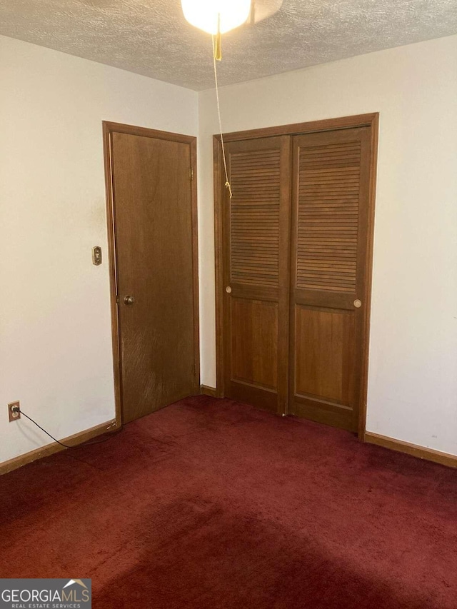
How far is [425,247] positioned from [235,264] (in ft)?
4.74

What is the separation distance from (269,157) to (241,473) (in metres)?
2.13

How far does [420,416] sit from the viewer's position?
3012 millimetres

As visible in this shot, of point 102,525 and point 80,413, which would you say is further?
point 80,413

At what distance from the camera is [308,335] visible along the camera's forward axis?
3510mm

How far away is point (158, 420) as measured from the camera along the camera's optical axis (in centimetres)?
361

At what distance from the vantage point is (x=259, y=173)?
356 cm

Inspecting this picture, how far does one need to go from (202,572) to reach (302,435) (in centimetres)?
144

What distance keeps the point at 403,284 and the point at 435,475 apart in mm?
1116

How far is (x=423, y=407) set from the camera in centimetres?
300

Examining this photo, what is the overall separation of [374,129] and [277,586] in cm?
249

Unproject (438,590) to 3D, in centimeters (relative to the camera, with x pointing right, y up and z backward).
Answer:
(84, -114, -197)

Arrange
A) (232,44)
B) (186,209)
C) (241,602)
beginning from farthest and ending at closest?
(186,209)
(232,44)
(241,602)

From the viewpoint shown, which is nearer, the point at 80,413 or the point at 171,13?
the point at 171,13

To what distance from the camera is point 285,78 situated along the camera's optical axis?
3.32 metres

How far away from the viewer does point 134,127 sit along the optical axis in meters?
3.35

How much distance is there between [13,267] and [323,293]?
77.2 inches

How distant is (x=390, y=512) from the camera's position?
248cm

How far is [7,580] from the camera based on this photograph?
79.0 inches

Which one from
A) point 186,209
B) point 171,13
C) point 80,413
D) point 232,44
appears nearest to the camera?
point 171,13

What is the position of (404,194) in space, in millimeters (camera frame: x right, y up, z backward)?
(1038, 648, -2912)

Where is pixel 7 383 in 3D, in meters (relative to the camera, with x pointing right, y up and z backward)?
(-1.27, -0.45, -2.83)

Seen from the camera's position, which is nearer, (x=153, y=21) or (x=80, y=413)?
(x=153, y=21)
